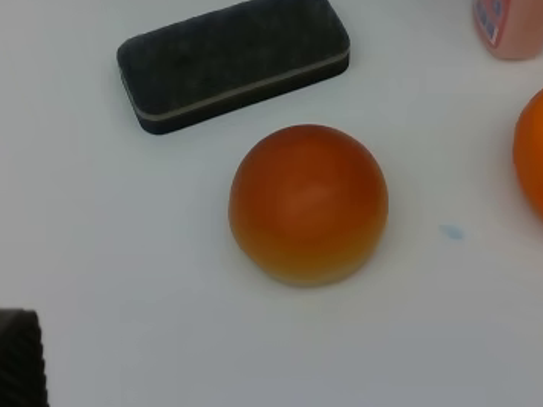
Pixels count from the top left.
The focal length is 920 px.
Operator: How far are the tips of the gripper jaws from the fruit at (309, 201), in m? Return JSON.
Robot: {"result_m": 0.214}
